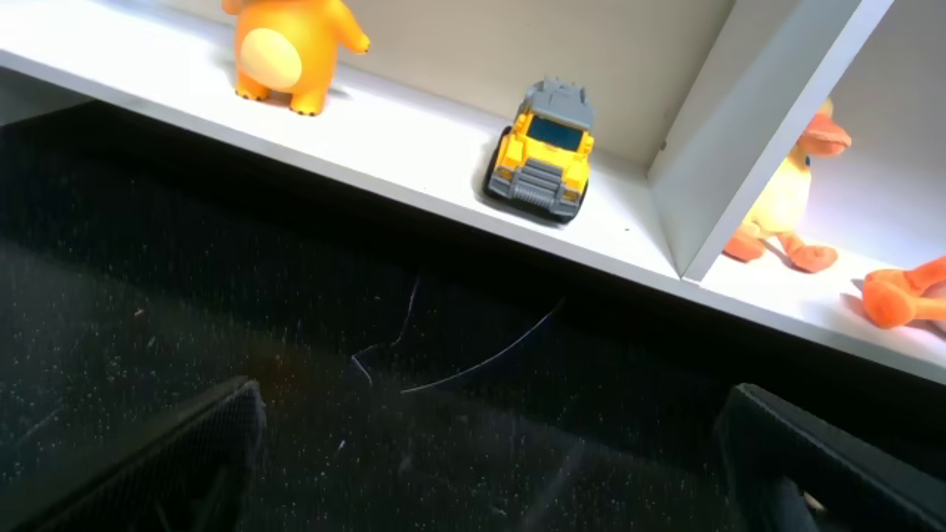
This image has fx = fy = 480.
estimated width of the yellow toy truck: 5.4 centimeters
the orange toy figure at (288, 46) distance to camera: 31.1 centimeters
